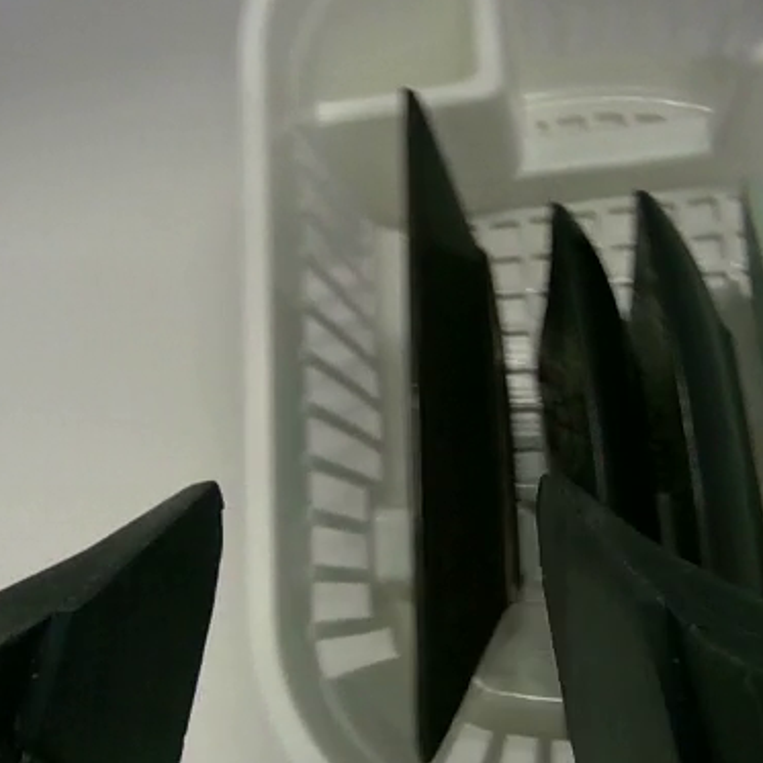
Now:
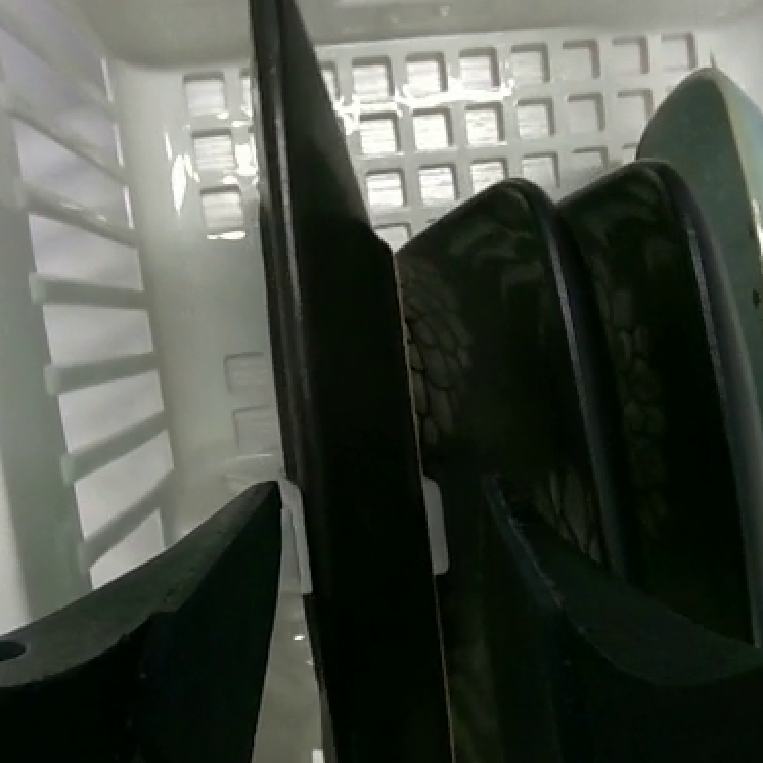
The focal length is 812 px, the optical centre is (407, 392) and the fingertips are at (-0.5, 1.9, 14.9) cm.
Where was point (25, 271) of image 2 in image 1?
[298, 343]
